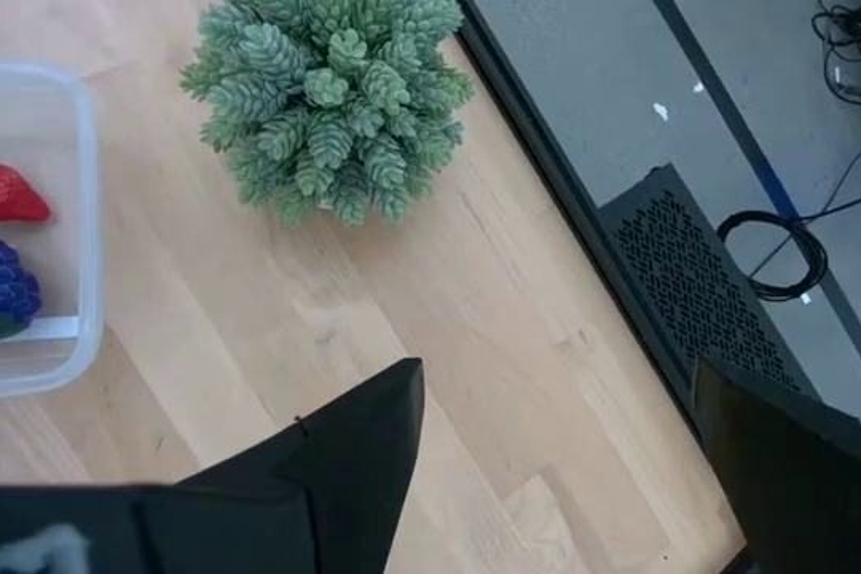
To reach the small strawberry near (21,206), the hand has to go left.
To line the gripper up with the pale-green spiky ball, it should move 9 centimeters left and 6 centimeters up.
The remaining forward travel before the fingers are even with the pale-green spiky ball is 15 centimeters.
